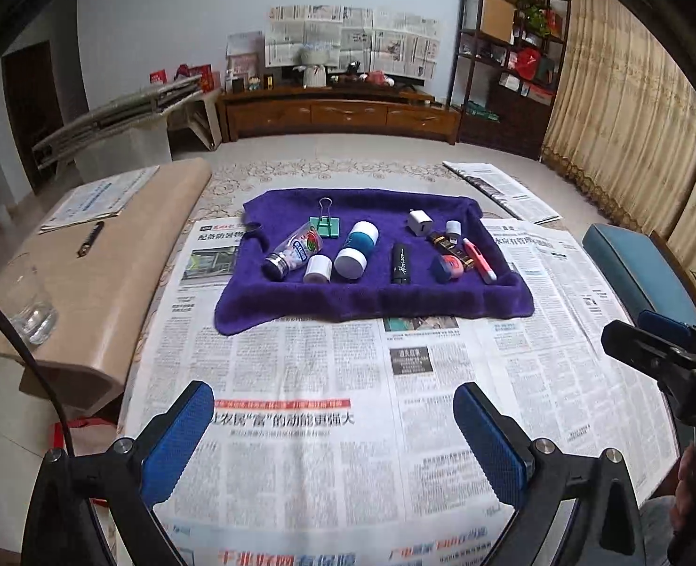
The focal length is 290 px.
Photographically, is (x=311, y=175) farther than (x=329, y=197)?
Yes

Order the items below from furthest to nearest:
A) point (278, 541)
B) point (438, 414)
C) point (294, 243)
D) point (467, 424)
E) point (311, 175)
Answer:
1. point (311, 175)
2. point (294, 243)
3. point (438, 414)
4. point (278, 541)
5. point (467, 424)

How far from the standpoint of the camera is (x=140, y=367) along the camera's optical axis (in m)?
0.242

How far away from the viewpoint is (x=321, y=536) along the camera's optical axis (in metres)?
0.158

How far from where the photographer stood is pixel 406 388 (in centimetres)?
25.5

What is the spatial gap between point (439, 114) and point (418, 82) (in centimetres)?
31.3

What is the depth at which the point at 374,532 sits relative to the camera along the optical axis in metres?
0.163

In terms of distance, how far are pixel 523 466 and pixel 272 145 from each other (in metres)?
2.056

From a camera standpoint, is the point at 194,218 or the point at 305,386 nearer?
the point at 305,386

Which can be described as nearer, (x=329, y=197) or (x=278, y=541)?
(x=278, y=541)

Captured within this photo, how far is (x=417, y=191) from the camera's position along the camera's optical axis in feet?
1.724

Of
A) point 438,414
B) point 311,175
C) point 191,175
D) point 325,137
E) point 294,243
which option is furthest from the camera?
point 325,137

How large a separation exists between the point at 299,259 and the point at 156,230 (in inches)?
8.73

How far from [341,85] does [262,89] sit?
545 mm

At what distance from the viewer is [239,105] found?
1667mm

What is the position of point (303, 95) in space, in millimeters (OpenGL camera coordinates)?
(-295, 1343, -1742)

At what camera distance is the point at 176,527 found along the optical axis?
0.461 feet

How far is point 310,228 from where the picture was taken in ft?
1.154

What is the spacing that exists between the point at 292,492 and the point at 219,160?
6.194 ft

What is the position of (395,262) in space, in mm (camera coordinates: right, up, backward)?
(59, 25, -355)

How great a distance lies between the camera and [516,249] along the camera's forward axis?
0.426 metres

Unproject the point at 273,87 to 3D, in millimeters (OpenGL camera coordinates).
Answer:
(-497, 1384, -1654)

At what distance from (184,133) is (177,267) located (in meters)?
2.050
